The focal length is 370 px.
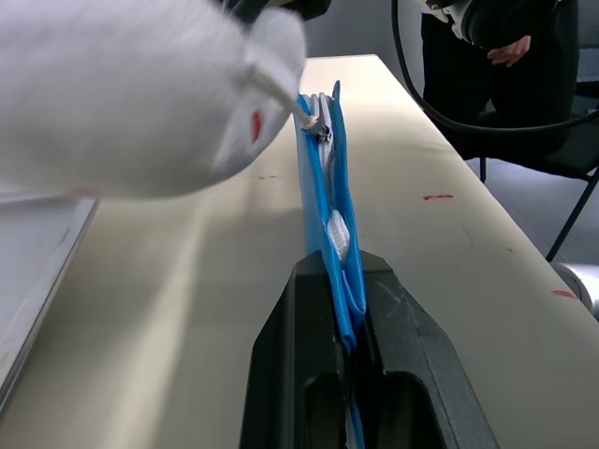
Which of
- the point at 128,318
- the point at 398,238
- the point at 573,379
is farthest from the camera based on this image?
the point at 398,238

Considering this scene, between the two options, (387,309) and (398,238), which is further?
(398,238)

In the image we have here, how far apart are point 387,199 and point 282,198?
0.243 feet

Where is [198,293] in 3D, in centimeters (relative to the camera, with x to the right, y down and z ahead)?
(-5.3, 3.6, 19.1)

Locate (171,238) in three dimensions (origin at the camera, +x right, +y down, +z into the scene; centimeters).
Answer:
(-8.2, 0.8, 23.4)

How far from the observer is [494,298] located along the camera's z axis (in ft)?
0.581

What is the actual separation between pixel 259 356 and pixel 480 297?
0.494 feet

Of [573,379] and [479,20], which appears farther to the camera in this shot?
[479,20]

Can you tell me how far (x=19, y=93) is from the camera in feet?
0.248

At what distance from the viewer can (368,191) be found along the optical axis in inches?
10.60

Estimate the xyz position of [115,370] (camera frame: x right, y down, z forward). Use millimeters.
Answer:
(-80, 63, 157)

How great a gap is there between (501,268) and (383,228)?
0.227 feet

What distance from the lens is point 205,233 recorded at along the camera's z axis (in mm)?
235

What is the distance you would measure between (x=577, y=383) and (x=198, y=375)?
14.9 cm

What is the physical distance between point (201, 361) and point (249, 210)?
119 mm

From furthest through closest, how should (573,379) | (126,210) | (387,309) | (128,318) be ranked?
(126,210) > (128,318) > (573,379) > (387,309)

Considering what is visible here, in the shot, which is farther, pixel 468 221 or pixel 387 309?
pixel 468 221

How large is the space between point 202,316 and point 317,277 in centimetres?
12.3

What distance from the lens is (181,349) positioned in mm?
164

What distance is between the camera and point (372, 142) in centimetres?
33.9

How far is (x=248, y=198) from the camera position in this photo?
267 mm

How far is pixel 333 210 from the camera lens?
0.278 feet

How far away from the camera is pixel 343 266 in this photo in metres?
0.073
